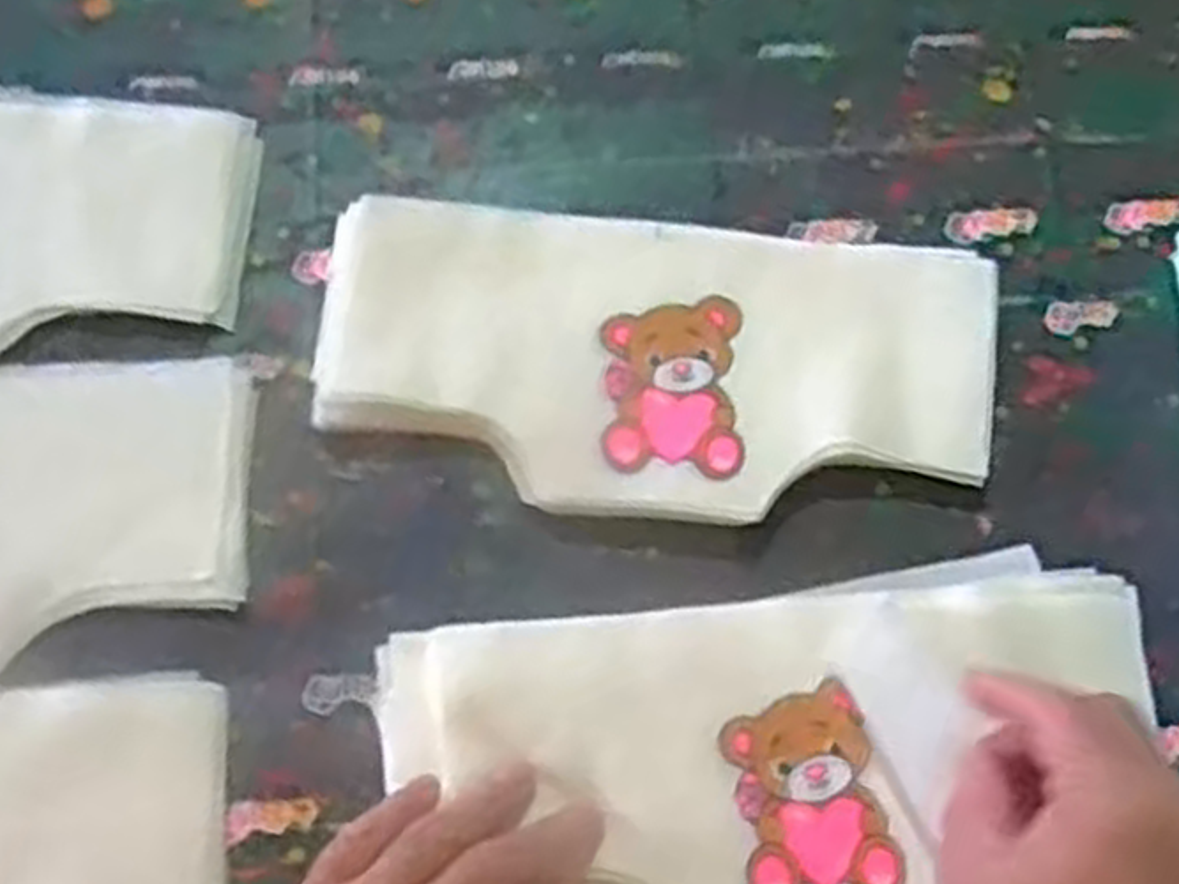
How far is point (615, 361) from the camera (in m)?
0.580
